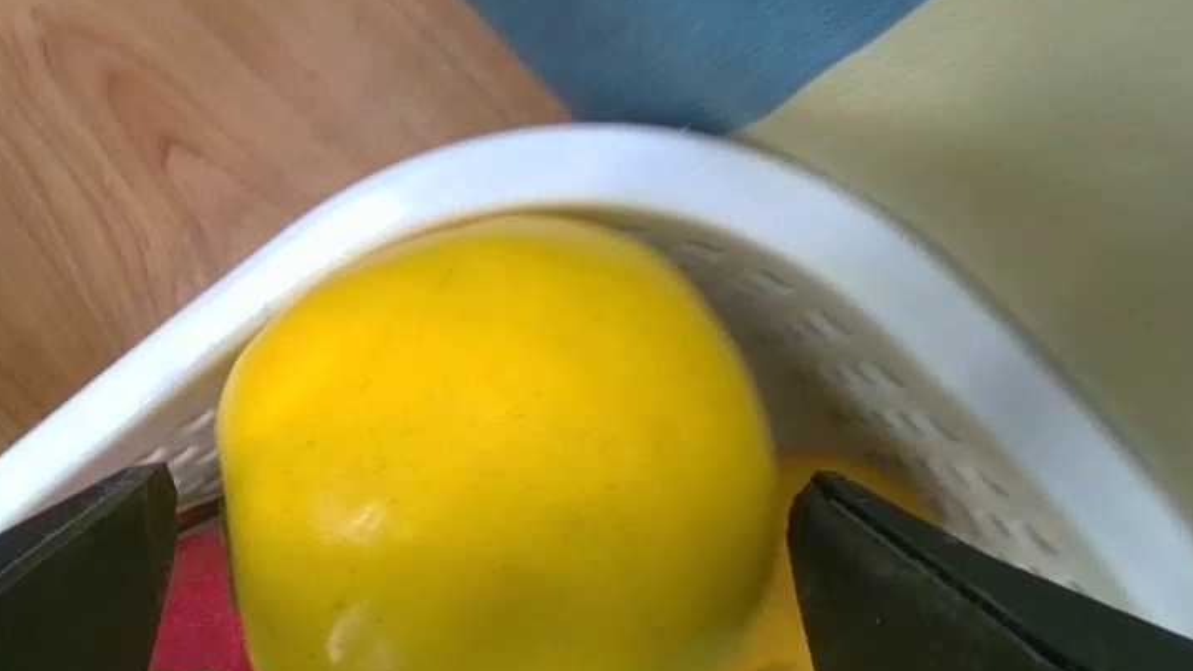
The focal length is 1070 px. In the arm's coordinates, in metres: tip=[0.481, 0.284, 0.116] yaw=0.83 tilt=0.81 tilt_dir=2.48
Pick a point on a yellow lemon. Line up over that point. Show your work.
Yellow lemon: pixel (497, 487)
Going straight down, the gripper lands at: (474, 494)
Offset right in the image ≈ 0.006 m
Offset up in the image ≈ 0.007 m
Image right, in the arm's axes = (cos(yaw), sin(yaw)) = (cos(0.83), sin(0.83)) = (0.675, 0.738)
Image up, in the arm's axes = (-sin(yaw), cos(yaw)) = (-0.738, 0.675)
Move = offset right × image right + offset up × image up = 0.006 × (0.675, 0.738) + 0.007 × (-0.738, 0.675) = (-0.001, 0.009) m
Target = tip + move = (0.481, 0.284) + (-0.001, 0.009) = (0.480, 0.293) m
Distance to move = √((-0.001)² + 0.009²) = 0.009 m
Lined up to begin with (within 0.02 m)? 0.009 < 0.02, so yes
